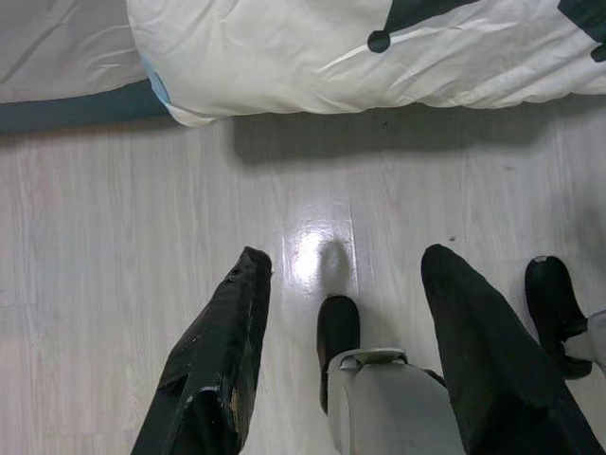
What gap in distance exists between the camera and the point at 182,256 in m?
0.66

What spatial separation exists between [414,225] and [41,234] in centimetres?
64.3

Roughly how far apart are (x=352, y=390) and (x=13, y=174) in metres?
0.69

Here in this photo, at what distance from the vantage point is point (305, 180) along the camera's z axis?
0.65 meters

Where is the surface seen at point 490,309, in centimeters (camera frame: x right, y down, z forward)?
(3.7, 1.6, 7.7)

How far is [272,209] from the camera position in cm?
65.5

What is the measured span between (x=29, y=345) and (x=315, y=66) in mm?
687

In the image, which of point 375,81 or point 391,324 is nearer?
point 375,81

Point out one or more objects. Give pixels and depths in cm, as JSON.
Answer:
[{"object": "floor", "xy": [308, 190], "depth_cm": 65.3}]

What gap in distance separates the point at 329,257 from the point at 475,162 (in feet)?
0.95

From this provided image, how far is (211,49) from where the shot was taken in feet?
1.00

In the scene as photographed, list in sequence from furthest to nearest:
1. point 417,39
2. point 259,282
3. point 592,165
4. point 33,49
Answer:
point 592,165 > point 33,49 > point 417,39 > point 259,282

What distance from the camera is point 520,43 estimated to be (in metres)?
0.32

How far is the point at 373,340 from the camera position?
25.08 inches

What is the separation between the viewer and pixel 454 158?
2.107 ft

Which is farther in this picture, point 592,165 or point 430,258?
point 592,165

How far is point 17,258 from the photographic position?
0.68 meters

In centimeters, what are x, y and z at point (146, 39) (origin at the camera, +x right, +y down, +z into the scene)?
(-12.8, -15.0, 30.6)
